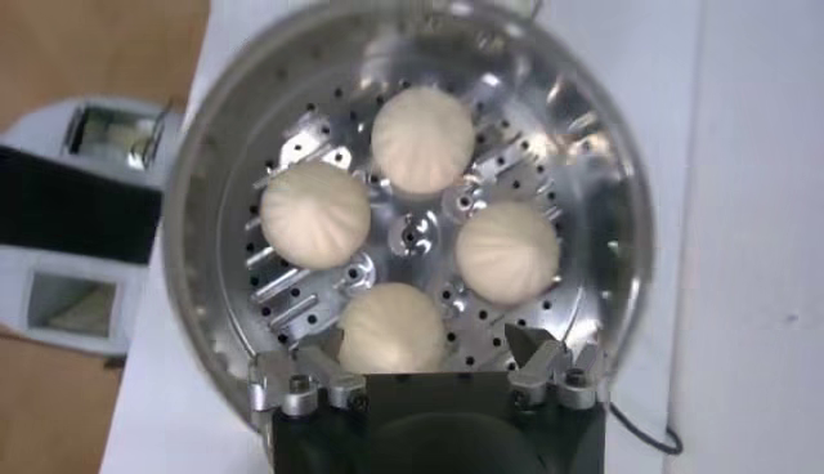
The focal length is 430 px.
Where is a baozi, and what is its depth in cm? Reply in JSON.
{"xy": [424, 138], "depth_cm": 28.7}
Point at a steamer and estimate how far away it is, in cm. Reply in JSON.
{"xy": [193, 231], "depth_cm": 26.6}
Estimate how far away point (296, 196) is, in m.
0.27
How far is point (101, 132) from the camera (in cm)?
100.5
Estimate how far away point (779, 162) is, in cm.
53.4
